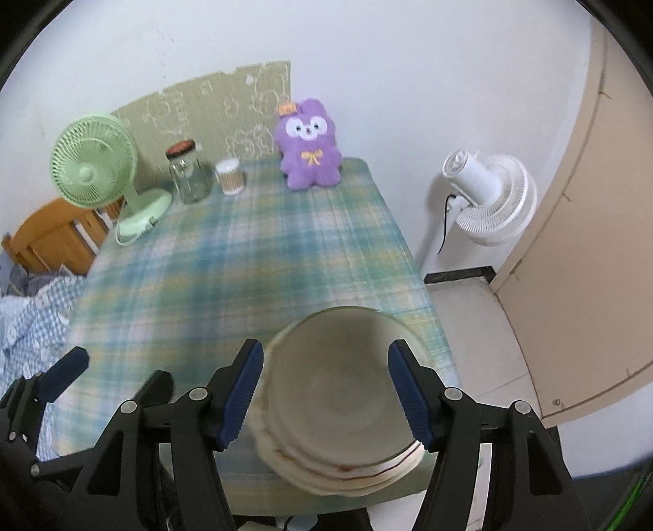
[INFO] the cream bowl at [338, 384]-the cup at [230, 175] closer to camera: The cream bowl
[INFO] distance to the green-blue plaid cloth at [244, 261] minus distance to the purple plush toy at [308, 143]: -67 millimeters
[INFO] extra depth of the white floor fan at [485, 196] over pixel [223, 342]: 216 millimeters
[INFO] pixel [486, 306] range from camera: 1161 millimeters
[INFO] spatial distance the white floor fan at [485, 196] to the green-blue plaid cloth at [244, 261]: 603 millimeters
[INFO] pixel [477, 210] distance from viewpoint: 585 millimeters
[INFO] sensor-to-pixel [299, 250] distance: 420 millimeters
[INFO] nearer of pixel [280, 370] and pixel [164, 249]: Pixel [280, 370]
